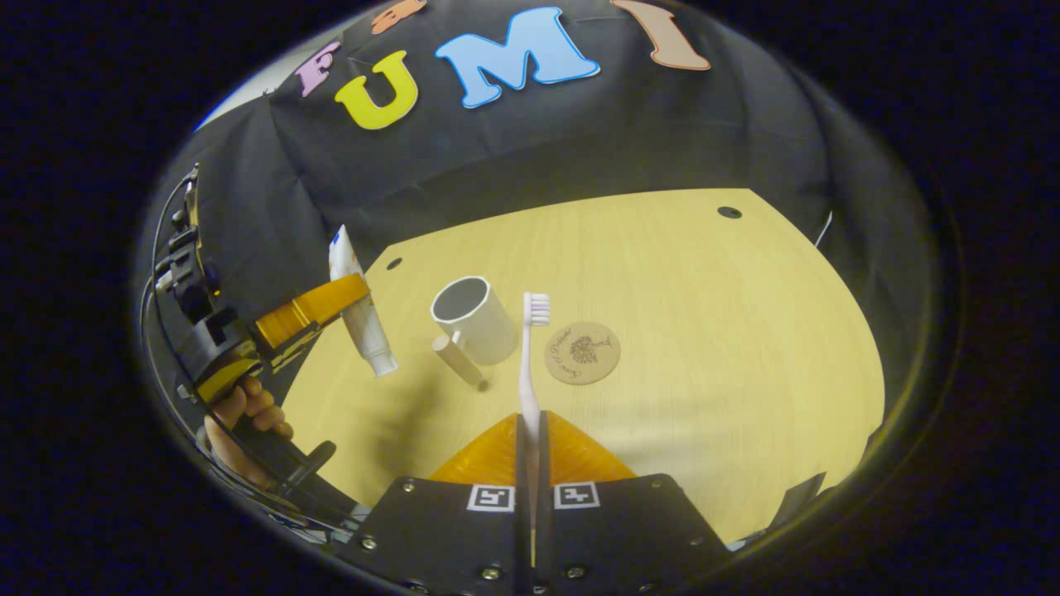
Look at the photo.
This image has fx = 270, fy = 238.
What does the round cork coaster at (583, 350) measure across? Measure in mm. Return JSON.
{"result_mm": 79}
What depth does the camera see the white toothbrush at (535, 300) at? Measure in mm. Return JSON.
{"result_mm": 171}
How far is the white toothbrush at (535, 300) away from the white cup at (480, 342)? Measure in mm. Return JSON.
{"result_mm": 117}
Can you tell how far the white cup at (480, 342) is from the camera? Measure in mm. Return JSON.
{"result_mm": 265}
